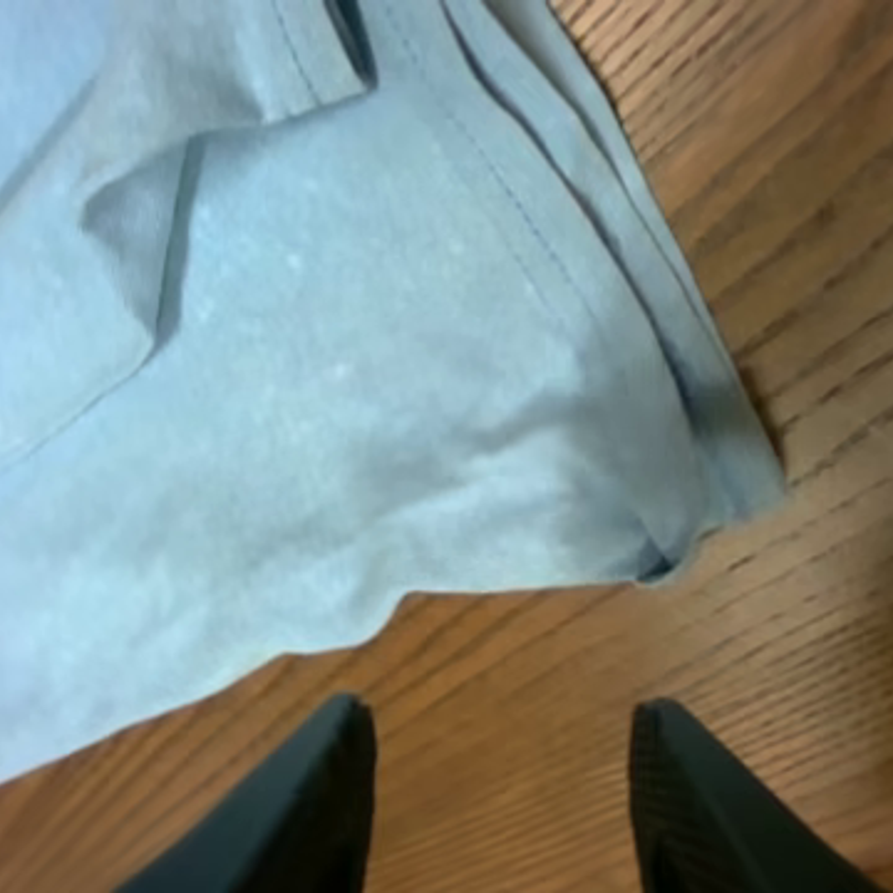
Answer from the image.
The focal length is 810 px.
what's the side-to-side gap from the fingers to the shirt near (680, 484)
In centimeters, please.
right by 3.7cm
Is the shirt near (680, 484) still farther away than 20cm along the line the tool tip is pointing?
no
